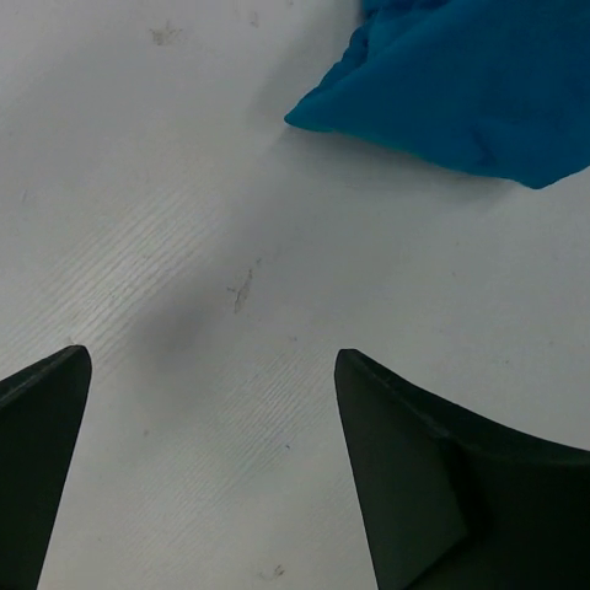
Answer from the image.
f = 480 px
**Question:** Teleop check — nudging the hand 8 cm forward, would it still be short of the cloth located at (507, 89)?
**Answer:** Yes

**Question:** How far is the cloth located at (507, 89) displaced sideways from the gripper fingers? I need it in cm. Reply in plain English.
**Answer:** Laterally, the cloth located at (507, 89) lies away from the gripper tips by 15.7 cm right.

